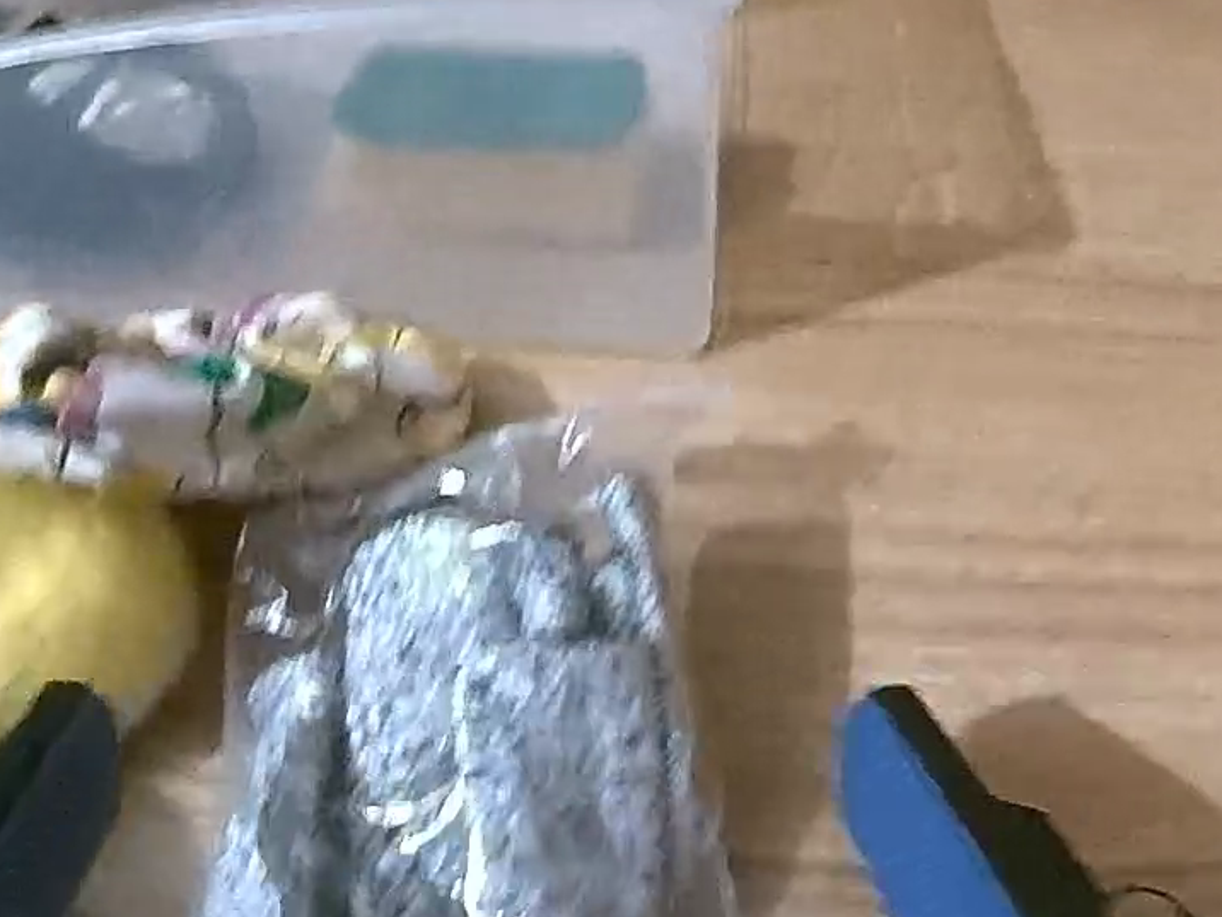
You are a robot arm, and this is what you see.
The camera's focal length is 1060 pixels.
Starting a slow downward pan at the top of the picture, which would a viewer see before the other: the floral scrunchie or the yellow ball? the floral scrunchie
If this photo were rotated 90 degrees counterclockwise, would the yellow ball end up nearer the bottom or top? bottom
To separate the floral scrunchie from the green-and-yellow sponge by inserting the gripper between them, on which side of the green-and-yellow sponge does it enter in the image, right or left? left
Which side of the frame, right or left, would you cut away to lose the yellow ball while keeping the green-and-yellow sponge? left
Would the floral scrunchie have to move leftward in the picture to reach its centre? no
